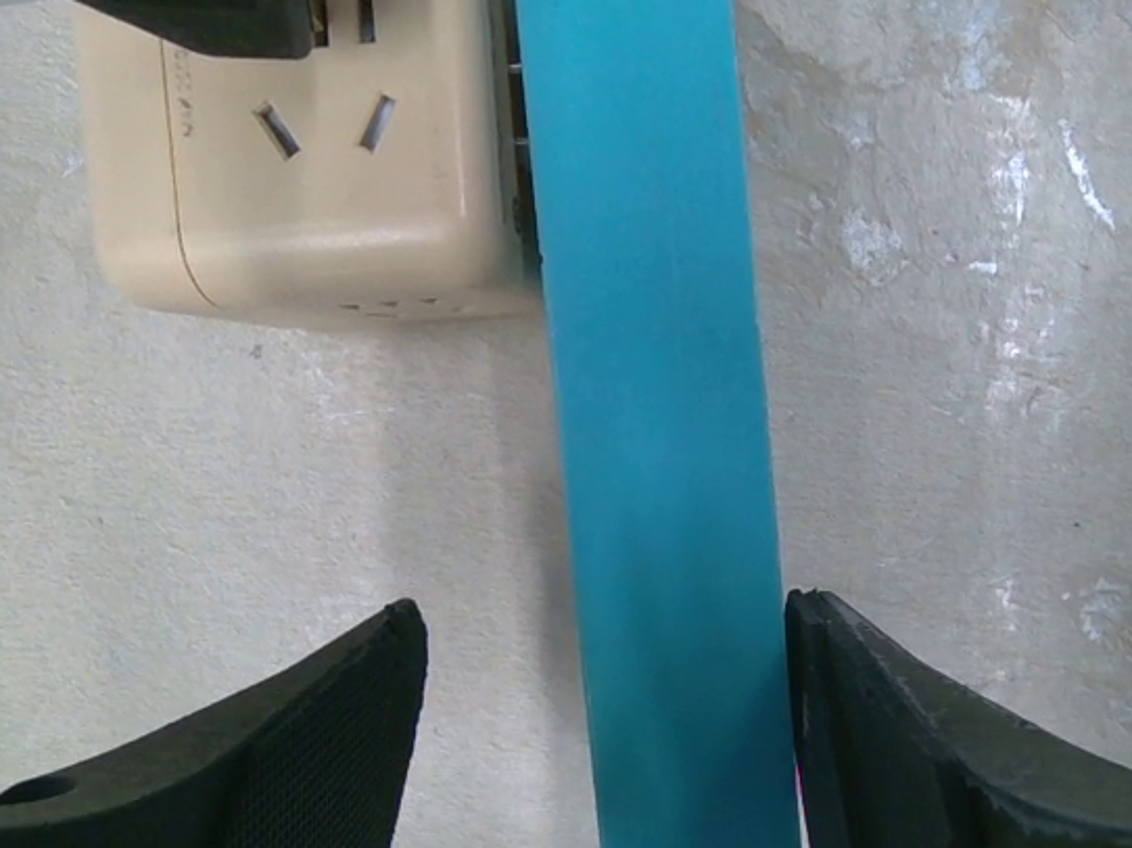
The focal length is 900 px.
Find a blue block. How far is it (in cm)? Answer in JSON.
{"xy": [623, 13], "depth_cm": 12.3}
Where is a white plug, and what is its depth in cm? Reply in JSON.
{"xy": [310, 182], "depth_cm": 12.0}
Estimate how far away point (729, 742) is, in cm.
13.2
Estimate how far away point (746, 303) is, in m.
0.128
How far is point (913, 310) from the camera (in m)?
0.176
